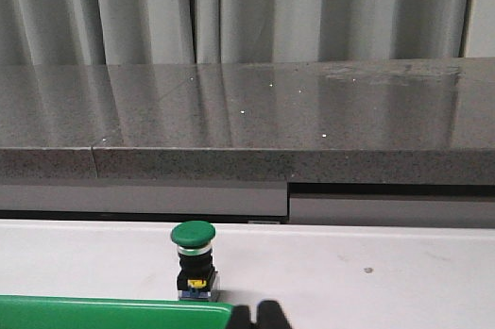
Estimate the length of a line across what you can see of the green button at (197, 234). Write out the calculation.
Physical span: about 3.6 cm
Edges: (171, 234), (214, 234)
Span in the image = 214 - 171 = 43 px
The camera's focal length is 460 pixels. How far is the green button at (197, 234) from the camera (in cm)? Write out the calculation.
Depth = focal length * physical span / span in the image = 460 * 3.6 / 43 = 38.5 cm
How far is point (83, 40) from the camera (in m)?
1.063
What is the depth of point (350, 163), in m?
0.505
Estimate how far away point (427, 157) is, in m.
0.492
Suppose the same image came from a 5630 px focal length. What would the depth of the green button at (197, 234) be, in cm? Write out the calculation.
Depth = focal length * physical span / span in the image = 5630 * 3.6 / 43 = 471.3 cm
